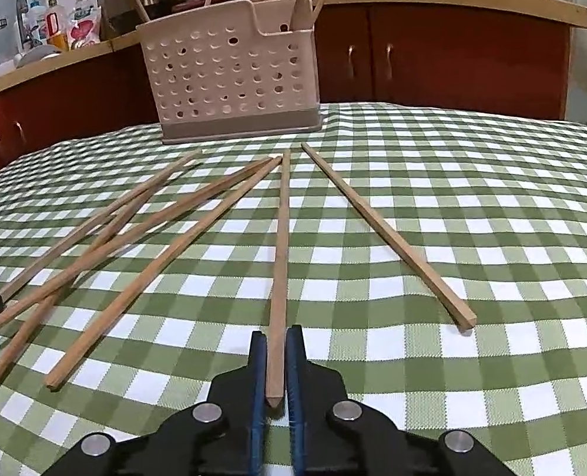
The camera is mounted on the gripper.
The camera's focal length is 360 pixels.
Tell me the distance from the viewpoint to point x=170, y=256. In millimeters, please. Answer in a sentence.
It's about 186mm away.

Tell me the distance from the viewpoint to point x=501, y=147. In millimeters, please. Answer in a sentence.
It's about 294mm away.

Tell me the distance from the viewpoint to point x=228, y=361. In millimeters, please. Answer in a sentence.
It's about 130mm away.

